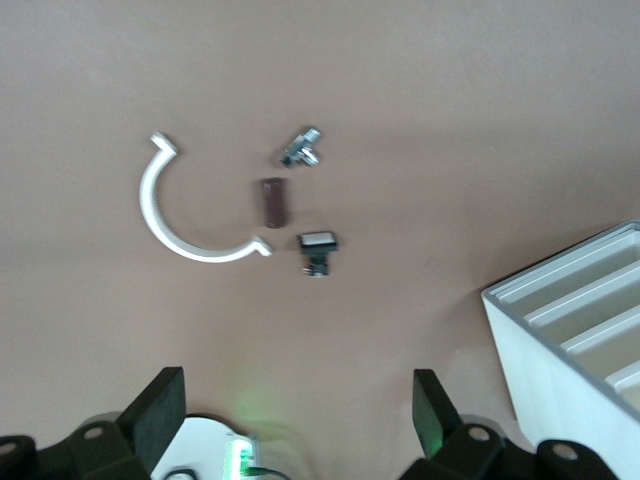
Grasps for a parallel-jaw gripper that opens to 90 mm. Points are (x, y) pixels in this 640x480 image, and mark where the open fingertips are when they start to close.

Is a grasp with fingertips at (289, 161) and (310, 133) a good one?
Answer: No

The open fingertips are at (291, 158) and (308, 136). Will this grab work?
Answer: No

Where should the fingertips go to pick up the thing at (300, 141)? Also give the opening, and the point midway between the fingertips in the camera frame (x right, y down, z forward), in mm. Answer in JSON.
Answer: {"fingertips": [[287, 134], [319, 168]], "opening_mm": 59, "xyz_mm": [-24, -118, 492]}

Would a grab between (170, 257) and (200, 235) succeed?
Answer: Yes

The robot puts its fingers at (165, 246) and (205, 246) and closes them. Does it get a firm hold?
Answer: No

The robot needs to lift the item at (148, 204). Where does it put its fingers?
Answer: [[160, 243], [178, 228]]

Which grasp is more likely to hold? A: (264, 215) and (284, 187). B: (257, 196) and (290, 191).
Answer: B

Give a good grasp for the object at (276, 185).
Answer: [[256, 202], [291, 200]]

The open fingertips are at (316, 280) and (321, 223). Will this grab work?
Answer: Yes

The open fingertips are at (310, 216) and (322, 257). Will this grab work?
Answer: No

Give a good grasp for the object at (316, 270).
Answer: [[298, 261], [343, 243]]

